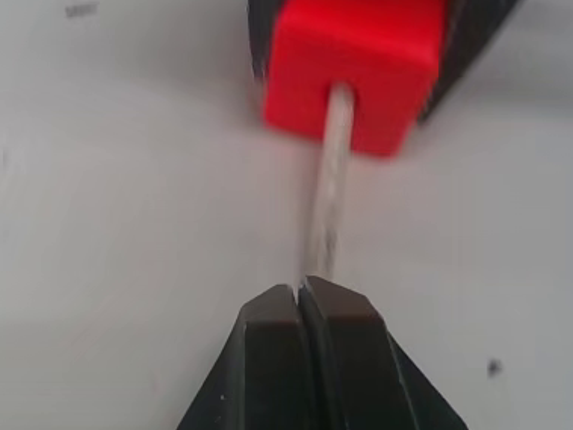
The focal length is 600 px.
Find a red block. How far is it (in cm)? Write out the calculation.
Location: (360, 23)
Edge pixels: (278, 22), (438, 67)
Apparent size = sqrt((438 - 278)^2 + (67 - 22)^2) = 166 px
Actual size ≈ 2.9 cm
Distance = focal length * actual size / apparent size = 600 * 2.9 / 166 = 10.5 cm
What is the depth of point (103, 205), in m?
0.115
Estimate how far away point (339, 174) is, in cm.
11.4
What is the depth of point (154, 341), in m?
0.101
